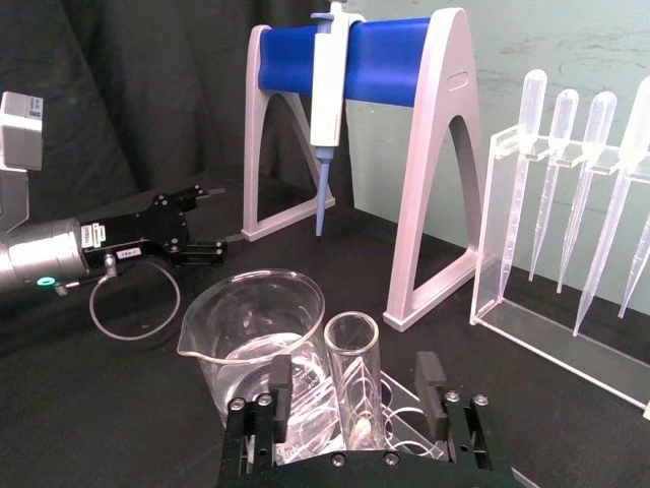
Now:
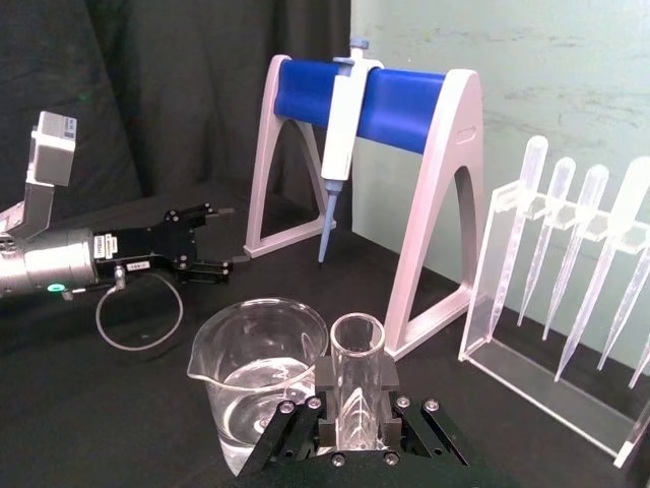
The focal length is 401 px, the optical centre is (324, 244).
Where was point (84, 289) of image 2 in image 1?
[78, 282]
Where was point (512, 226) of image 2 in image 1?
[515, 173]
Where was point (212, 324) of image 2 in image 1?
[203, 301]
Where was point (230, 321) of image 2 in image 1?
[222, 300]
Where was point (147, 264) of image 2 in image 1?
[138, 251]
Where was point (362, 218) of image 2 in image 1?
[363, 195]
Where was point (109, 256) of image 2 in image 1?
[97, 245]
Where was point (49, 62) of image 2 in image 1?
[27, 59]
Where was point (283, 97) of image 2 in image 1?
[267, 69]
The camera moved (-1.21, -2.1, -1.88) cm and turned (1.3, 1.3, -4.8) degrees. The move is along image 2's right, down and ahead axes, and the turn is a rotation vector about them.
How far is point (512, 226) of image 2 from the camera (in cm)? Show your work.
In image 1: (515, 173)
Lens distortion: small
Corrected for the turn = (515, 173) rotated by (-1.3, -1.3, 4.8) degrees = (508, 199)
Parallax in y = 199 - 226 = -27 px
Pixels from centre = 199 - 244 = -45 px
Depth = (focal length · move down - pixels from centre · move ahead) / parallax = (401 · (-2.1) - (-45) · (-1.88)) / (-27) = (-842.1 - 84.6) / (-27) = -926.7 / (-27) = 34.3 cm
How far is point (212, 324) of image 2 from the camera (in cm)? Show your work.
In image 1: (203, 301)
Lens distortion: small
Corrected for the turn = (203, 301) rotated by (-1.3, -1.3, 4.8) degrees = (188, 300)
Parallax in x = 188 - 212 = -24 px
Pixels from centre = 188 - 324 = -136 px
Depth = (focal length · move right - pixels from centre · move ahead) / parallax = (401 · (-1.21) - (-136) · (-1.88)) / (-24) = (-485.21 - 255.68) / (-24) = -740.89 / (-24) = 30.9 cm
